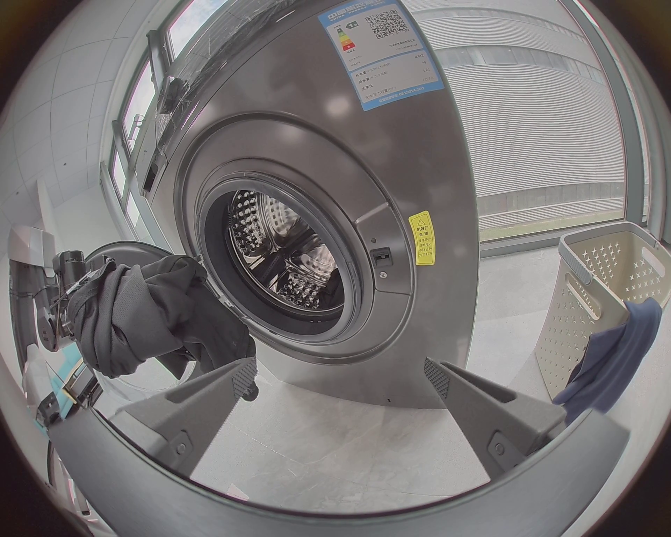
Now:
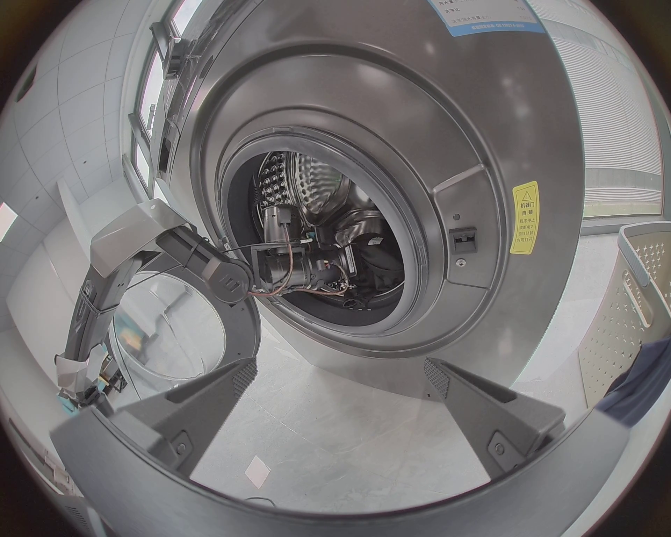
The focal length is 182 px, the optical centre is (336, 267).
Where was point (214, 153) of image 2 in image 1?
[195, 185]
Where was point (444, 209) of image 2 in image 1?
[364, 235]
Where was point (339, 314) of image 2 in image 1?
[298, 325]
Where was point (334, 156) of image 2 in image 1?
[286, 197]
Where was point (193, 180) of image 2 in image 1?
[174, 203]
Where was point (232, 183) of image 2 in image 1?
[209, 211]
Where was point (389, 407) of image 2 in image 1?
[355, 416]
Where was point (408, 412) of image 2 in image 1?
[373, 419]
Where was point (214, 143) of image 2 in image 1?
[196, 175]
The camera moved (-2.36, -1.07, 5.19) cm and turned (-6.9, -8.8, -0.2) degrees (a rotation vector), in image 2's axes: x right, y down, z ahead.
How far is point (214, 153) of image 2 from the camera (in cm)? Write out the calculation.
Same point in image 1: (195, 185)
Lens distortion: too large to triangulate
Estimated depth ~ 18.7 cm
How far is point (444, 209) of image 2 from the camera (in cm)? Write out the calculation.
Same point in image 1: (364, 235)
Lens distortion: too large to triangulate
Estimated depth ~ 12.0 cm
